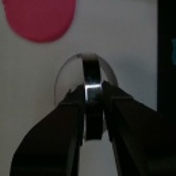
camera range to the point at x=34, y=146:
78 mm
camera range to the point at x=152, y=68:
250 mm
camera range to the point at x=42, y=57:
240 mm
